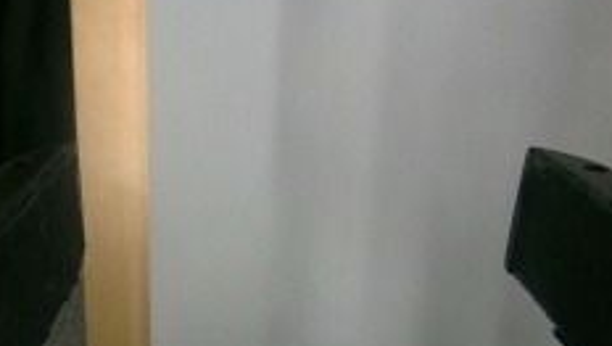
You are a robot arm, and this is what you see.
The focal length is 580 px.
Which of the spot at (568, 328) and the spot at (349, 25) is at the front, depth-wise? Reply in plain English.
The spot at (568, 328) and the spot at (349, 25) differ in depth, and the closer of them is the spot at (568, 328).
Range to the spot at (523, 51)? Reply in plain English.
The z-distance from the camera to the spot at (523, 51) is 7.1 inches.
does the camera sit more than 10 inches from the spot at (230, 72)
Nope.
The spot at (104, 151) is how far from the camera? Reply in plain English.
The spot at (104, 151) has a depth from the camera of 7.8 inches.
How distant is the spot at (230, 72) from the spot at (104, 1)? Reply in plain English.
The distance from the spot at (104, 1) to the spot at (230, 72) is 2.0 inches.
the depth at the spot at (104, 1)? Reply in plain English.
The camera sees the spot at (104, 1) at a depth of 7.2 inches.
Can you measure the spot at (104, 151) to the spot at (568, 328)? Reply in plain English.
The distance from the spot at (104, 151) to the spot at (568, 328) is 6.2 inches.
